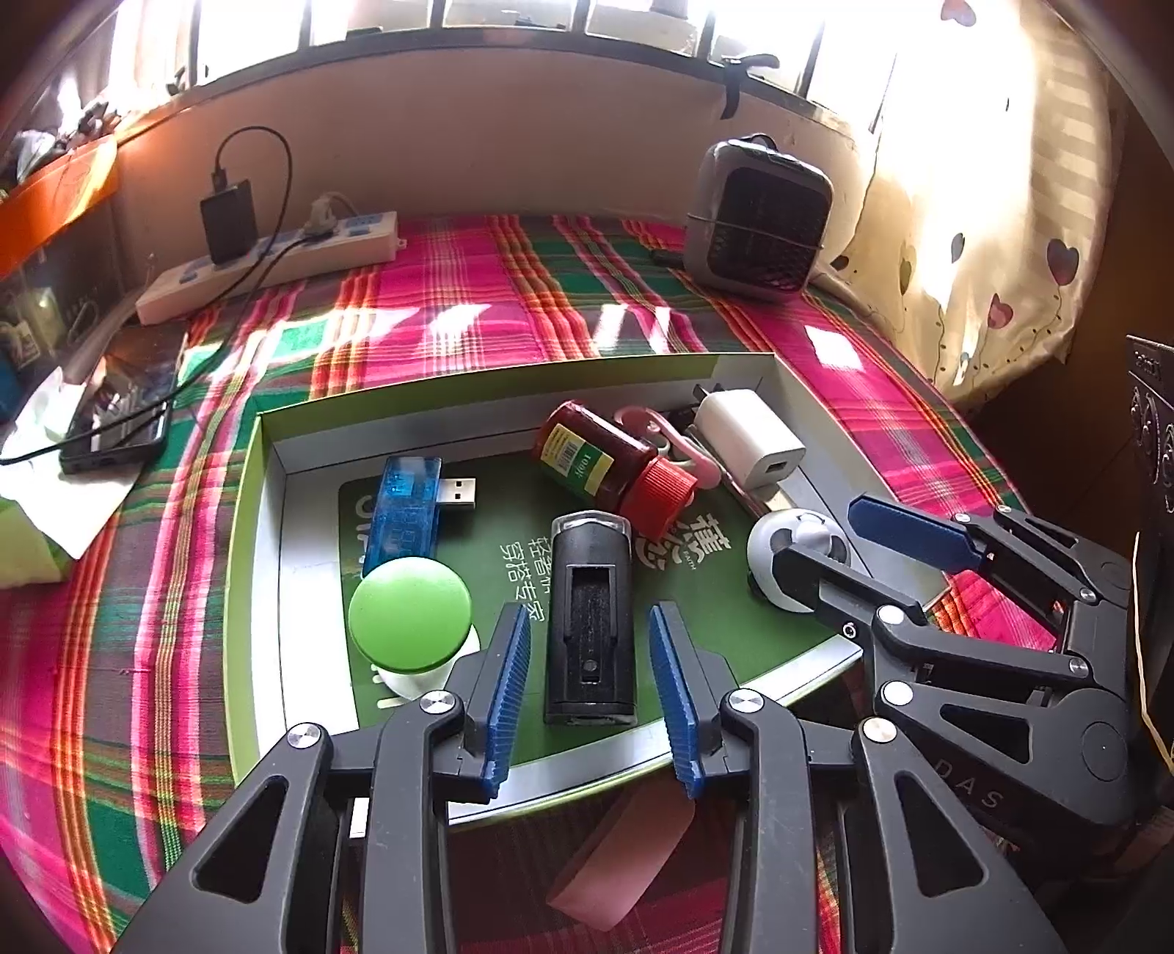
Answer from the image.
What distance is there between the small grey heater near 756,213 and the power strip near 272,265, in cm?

Looks like 37.5 cm.

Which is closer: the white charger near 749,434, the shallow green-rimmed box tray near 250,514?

The closer one is the shallow green-rimmed box tray.

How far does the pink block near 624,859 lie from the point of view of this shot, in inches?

Roughly 3.4 in.

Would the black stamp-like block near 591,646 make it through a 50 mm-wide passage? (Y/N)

Y

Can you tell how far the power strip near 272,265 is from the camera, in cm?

Estimated at 24.7 cm.

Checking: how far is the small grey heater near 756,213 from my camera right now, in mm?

It's about 285 mm away.

